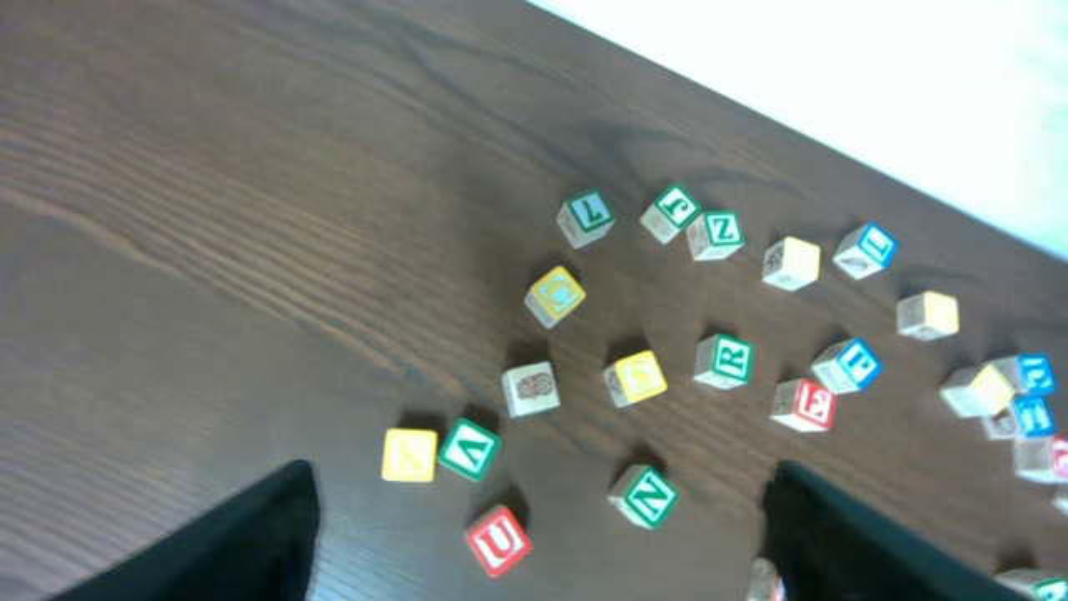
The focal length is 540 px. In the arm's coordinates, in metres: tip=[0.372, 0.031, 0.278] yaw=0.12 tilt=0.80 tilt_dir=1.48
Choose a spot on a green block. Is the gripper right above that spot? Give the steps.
Green block: at (473, 443)
Spot straight below the gripper: (446, 485)
Gap right in the image ≈ 0.014 m
Gap up in the image ≈ 0.025 m
Image right, in the arm's axes = (cos(yaw), sin(yaw)) = (cos(0.12), sin(0.12)) = (0.993, 0.120)
Image up, in the arm's axes = (-sin(yaw), cos(yaw)) = (-0.120, 0.993)
Move = gap right × image right + gap up × image up = 0.014 × (0.993, 0.120) + 0.025 × (-0.120, 0.993) = (0.011, 0.027) m
New position = tip + move = (0.372, 0.031) + (0.011, 0.027) = (0.383, 0.058) m
Length of the move = √(0.011² + 0.027²) = 0.029 m
Lined up (within 0.02 m)? 0.029 ≥ 0.02, so no
